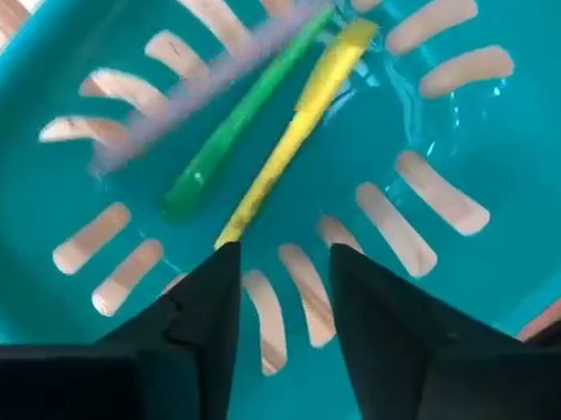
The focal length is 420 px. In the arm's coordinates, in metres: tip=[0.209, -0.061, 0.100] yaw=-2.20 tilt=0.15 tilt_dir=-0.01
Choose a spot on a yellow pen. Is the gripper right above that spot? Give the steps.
Yellow pen: at (290, 130)
Going straight down, the gripper lands at: (293, 180)
Gap right in the picture: about -0.002 m
Gap up in the picture: about 0.027 m
Picture right, in the arm's axes = (cos(yaw), sin(yaw)) = (cos(-2.20), sin(-2.20)) = (-0.589, -0.808)
Picture up, in the arm's axes = (-sin(yaw), cos(yaw)) = (0.808, -0.589)
Move = gap right * picture right + gap up * picture up = -0.002 * (-0.589, -0.808) + 0.027 * (0.808, -0.589) = (0.023, -0.014) m
Target = tip + move = (0.209, -0.061) + (0.023, -0.014) = (0.232, -0.075) m
Length of the move = sqrt(0.023^2 + (-0.014)^2) = 0.027 m
Lined up (within 0.02 m)? 0.027 >= 0.02, so no
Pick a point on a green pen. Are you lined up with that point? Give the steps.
Green pen: at (249, 111)
Going straight down, the gripper lands at: (293, 180)
Gap right in the picture: about -0.022 m
Gap up in the picture: about 0.036 m
Picture right, in the arm's axes = (cos(yaw), sin(yaw)) = (cos(-2.20), sin(-2.20)) = (-0.589, -0.808)
Picture up, in the arm's axes = (-sin(yaw), cos(yaw)) = (0.808, -0.589)
Move = gap right * picture right + gap up * picture up = -0.022 * (-0.589, -0.808) + 0.036 * (0.808, -0.589) = (0.042, -0.003) m
Target = tip + move = (0.209, -0.061) + (0.042, -0.003) = (0.251, -0.064) m
Length of the move = sqrt(0.042^2 + (-0.003)^2) = 0.042 m
Lined up (within 0.02 m)? 0.042 >= 0.02, so no
